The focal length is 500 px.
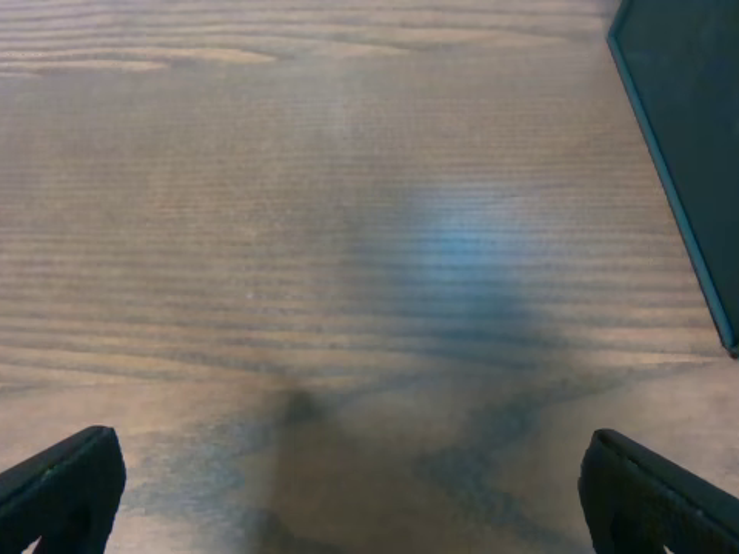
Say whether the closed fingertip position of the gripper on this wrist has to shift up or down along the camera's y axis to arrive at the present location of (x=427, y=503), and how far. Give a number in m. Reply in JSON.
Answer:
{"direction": "down", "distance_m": 0.041}

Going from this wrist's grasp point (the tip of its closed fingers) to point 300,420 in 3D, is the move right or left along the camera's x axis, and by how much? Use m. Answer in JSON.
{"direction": "left", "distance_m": 0.020}

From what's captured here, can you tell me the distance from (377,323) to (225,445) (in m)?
0.072

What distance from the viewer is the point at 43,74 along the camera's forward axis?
0.275 meters

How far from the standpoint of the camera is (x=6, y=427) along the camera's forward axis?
0.180 m

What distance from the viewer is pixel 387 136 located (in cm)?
24.5

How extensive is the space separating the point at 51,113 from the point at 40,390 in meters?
0.157

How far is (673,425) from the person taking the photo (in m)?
0.176

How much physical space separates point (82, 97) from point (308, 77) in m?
0.125

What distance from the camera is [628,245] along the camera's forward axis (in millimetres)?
212

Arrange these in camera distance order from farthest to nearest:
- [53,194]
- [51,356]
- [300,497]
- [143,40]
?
[143,40] → [53,194] → [51,356] → [300,497]

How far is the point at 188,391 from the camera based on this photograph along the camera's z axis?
0.607ft

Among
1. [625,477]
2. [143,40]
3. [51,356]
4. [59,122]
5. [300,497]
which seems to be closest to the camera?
[625,477]

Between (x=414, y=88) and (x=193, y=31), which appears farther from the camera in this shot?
(x=193, y=31)

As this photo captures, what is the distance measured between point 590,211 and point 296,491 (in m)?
0.166

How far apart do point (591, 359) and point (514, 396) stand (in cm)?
3.3

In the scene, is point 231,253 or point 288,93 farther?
point 288,93

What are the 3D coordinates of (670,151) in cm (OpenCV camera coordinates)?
(13.1, -5.5, 22.3)

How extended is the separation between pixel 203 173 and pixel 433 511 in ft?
0.580

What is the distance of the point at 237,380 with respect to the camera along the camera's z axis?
7.36 inches

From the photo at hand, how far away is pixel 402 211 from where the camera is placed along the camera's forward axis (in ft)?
0.730

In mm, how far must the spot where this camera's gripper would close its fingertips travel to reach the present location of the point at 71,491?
46

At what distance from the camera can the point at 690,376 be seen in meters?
0.184

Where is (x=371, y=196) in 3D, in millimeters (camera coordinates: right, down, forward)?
(1, -37, 227)

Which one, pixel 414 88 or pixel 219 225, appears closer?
pixel 219 225

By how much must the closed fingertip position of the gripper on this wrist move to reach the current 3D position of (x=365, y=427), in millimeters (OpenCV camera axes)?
(4, 20, 83)

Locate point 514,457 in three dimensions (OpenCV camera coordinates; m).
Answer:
(0.049, 0.062, 0.172)
